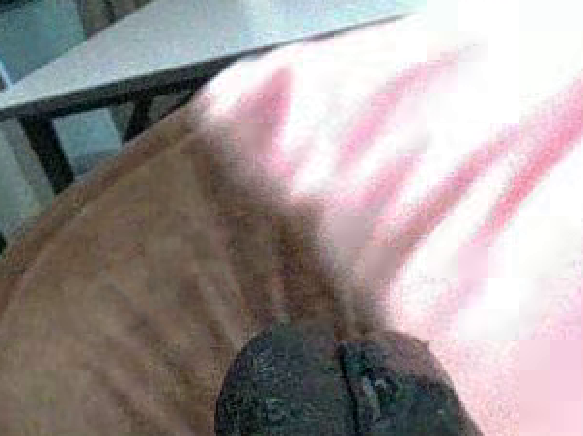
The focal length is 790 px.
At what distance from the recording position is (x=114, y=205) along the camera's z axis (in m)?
0.649

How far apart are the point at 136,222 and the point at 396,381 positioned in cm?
58.7

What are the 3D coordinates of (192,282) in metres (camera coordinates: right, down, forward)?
(-0.081, 0.053, 0.635)

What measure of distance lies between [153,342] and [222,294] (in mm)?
68

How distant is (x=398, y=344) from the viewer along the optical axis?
0.085 meters

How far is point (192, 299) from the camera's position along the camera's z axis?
0.633 meters

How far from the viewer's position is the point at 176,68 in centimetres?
83.2

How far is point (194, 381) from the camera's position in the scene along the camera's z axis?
627mm

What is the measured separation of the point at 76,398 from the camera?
58.8cm

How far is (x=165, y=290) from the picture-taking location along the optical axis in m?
0.630

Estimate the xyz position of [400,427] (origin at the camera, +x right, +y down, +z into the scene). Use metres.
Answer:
(0.009, 0.018, 0.066)

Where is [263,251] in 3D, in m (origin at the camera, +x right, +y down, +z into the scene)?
(-0.023, 0.028, 0.637)

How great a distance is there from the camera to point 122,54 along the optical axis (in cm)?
98.9

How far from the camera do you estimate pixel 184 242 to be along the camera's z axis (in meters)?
0.641
